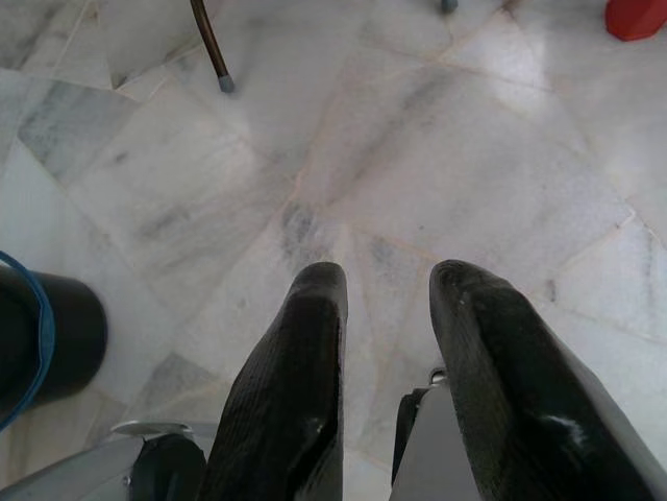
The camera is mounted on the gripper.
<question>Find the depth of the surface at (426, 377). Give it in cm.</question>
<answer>62.8</answer>
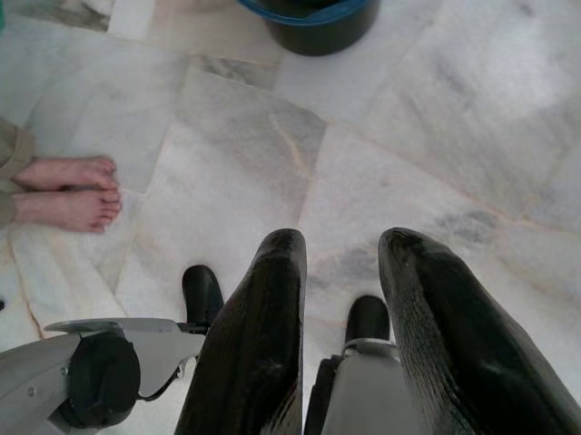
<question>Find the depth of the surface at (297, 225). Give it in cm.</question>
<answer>68.2</answer>
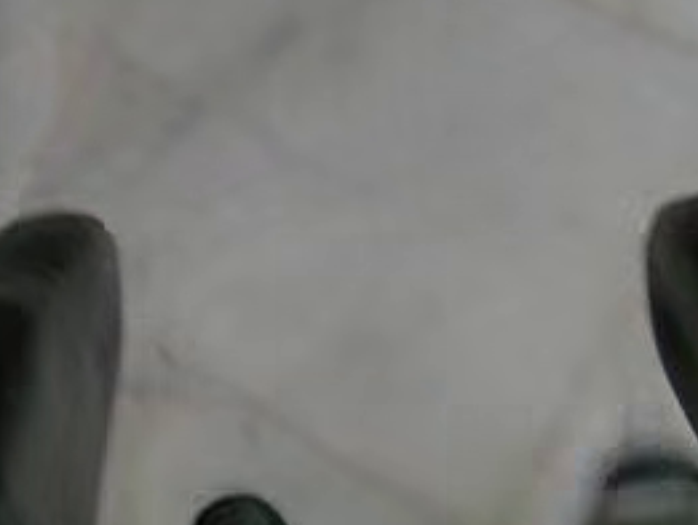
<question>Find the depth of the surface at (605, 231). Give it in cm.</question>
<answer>64.6</answer>
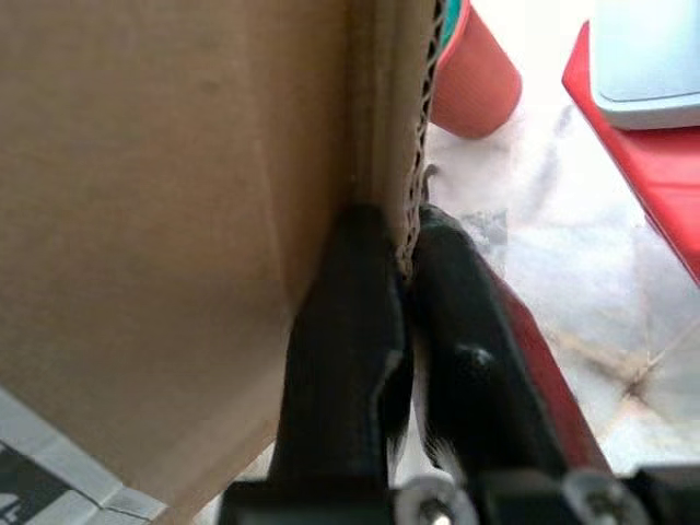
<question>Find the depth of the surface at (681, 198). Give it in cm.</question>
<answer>28.1</answer>
